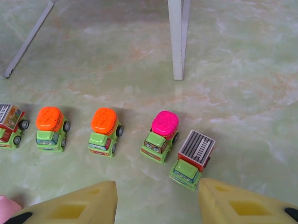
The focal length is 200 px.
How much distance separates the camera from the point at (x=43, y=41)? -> Close to 366 mm.
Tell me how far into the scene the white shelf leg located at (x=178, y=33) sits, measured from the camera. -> Approximately 206 mm.
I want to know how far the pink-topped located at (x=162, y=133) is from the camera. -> The camera is 209 mm from the pink-topped located at (x=162, y=133).
